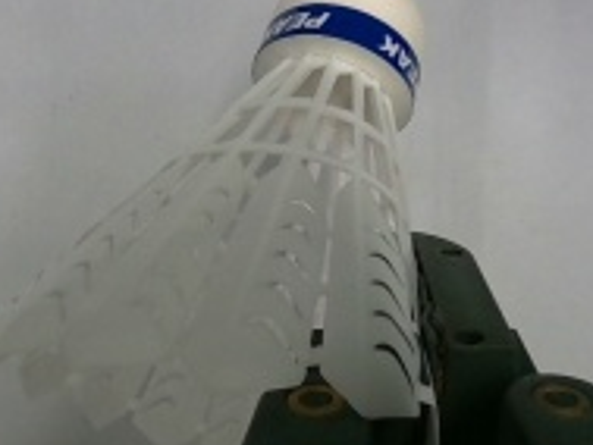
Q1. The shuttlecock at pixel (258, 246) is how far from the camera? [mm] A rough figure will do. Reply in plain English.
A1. Along the camera's viewing axis, the shuttlecock at pixel (258, 246) is 95 mm out.

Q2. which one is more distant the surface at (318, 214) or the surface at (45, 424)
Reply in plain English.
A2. Given the surface at (318, 214) and the surface at (45, 424), the farther one from the lens is the surface at (45, 424).

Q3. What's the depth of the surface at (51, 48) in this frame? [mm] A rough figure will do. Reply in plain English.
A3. In this image, the depth of the surface at (51, 48) is roughly 159 mm.

